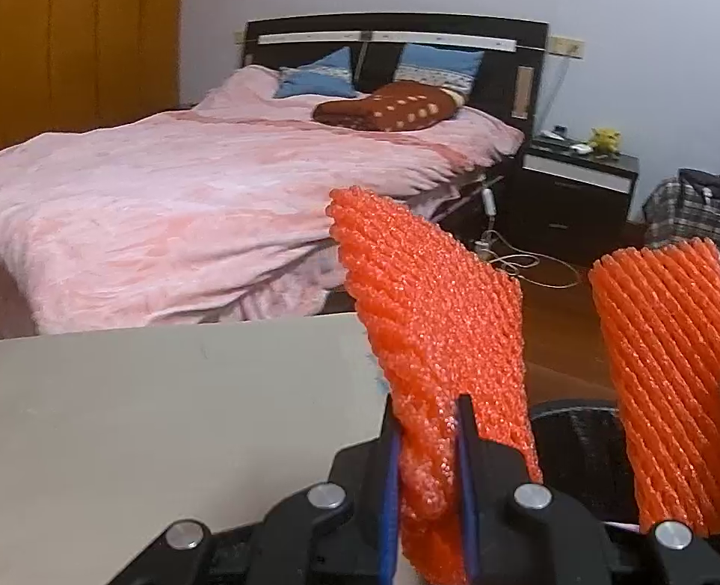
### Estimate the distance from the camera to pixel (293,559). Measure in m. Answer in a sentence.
I'd estimate 0.06 m.

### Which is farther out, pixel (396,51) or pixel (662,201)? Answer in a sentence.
That's pixel (396,51).

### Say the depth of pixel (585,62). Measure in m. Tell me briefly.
1.75 m.

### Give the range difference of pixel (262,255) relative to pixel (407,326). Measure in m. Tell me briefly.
0.72 m more distance.

